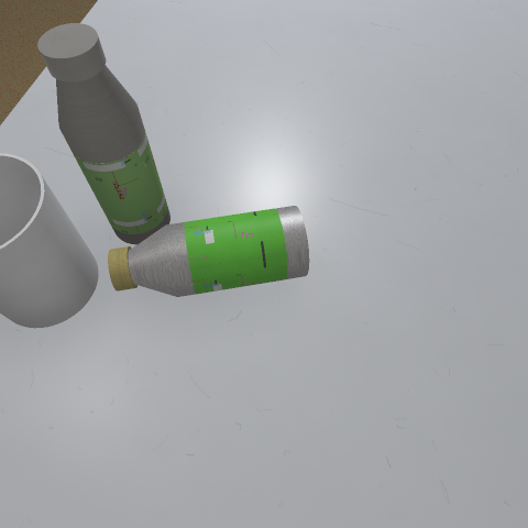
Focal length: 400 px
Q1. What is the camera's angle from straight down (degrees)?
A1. 30 degrees

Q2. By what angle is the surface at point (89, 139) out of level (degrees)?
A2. 71 degrees

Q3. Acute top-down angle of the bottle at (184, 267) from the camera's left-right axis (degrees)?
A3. 11 degrees

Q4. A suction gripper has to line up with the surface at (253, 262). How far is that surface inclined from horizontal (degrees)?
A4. 53 degrees

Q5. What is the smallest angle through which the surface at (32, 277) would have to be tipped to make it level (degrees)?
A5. 89 degrees

